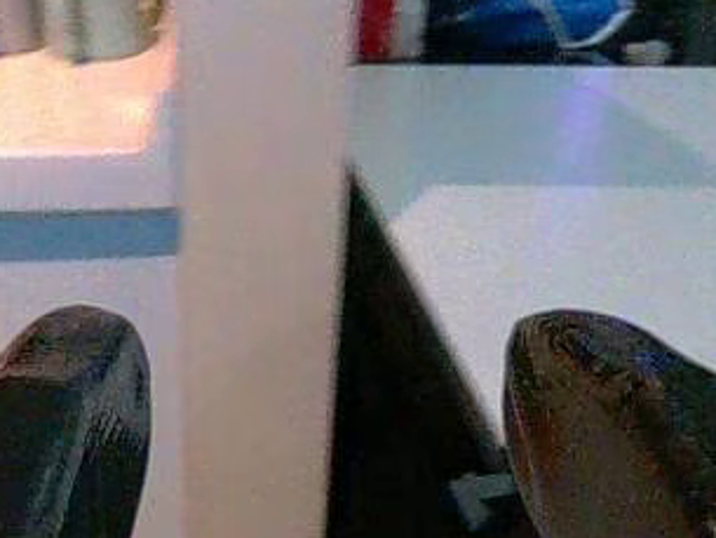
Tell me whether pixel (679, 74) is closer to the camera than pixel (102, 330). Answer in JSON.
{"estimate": false}
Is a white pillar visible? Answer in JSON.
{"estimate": true}
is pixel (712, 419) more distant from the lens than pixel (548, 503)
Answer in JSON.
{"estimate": false}
